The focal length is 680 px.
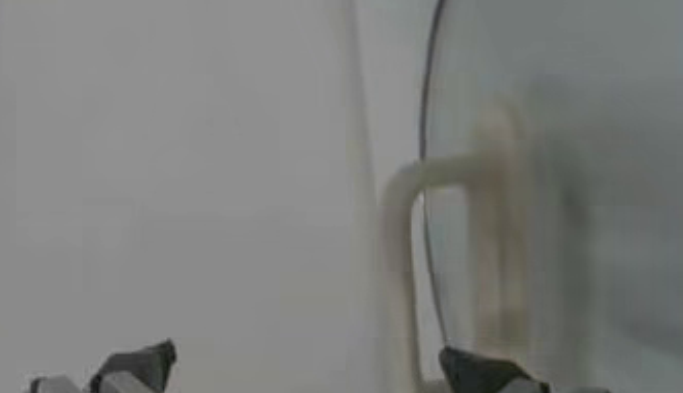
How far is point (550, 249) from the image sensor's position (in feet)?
0.819

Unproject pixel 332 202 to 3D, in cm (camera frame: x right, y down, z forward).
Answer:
(-0.8, 0.4, 49.0)

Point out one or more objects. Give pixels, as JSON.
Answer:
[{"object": "handle", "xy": [400, 272]}]

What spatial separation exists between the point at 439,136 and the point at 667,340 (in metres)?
0.165

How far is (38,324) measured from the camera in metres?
0.452

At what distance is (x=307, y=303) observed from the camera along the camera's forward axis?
1.627 feet

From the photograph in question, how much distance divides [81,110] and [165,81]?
0.196ft

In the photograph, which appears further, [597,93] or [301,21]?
[301,21]

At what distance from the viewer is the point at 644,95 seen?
19.1cm

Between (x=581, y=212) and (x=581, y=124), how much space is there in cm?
2.9

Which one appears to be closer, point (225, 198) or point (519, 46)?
point (519, 46)

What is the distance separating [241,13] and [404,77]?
0.447 feet

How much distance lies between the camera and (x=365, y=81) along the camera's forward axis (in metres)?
0.463

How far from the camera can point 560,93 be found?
0.229 meters

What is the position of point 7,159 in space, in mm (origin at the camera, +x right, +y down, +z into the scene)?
(-224, -25, 434)

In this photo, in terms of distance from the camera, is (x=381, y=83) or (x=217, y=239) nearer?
(x=381, y=83)

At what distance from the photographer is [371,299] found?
50.7 cm

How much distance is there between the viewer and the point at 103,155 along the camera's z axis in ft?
1.470
